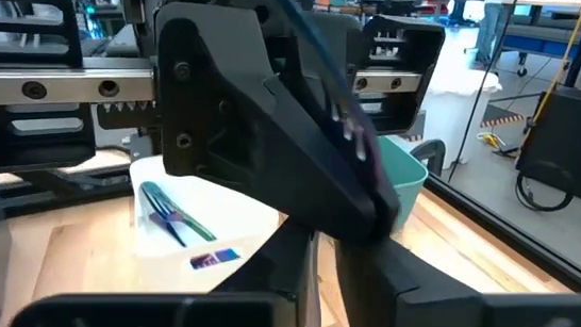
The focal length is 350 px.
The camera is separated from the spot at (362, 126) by 8.7 centimetres.
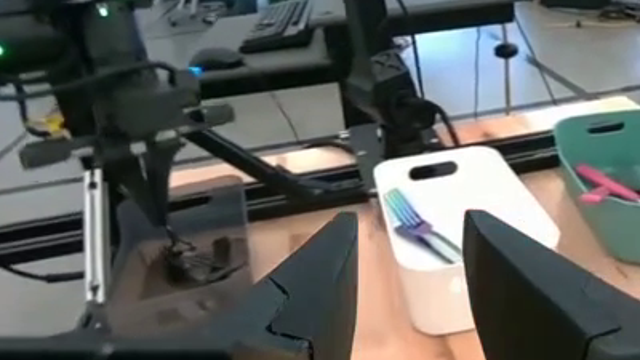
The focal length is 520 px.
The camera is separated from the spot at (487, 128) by 79.7 centimetres.
